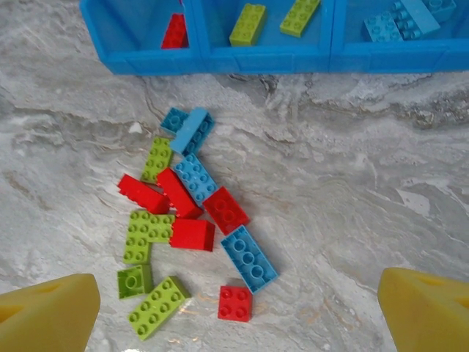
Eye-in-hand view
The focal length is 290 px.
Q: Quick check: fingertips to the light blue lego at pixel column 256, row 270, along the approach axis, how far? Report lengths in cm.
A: 15.5cm
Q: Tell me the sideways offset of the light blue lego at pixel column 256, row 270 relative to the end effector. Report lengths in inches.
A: 0.8in right
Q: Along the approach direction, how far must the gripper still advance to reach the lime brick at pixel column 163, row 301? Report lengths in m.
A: 0.148m
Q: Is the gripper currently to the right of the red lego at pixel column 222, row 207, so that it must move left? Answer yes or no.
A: yes
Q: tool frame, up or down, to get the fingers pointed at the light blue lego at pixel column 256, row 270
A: down
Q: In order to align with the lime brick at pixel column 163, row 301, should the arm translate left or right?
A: left
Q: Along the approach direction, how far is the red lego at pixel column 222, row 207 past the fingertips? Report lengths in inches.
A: 8.1in
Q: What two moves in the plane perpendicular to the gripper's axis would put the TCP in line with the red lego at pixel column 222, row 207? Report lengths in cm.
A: 1.5cm left / 9.6cm down
